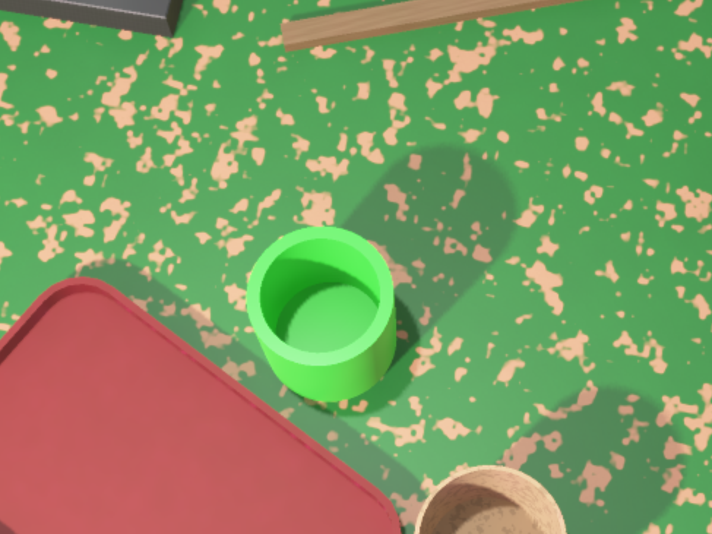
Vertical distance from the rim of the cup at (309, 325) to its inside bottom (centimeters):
4.1
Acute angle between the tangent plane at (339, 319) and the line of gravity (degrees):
90
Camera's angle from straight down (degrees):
20
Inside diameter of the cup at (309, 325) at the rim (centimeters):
3.9
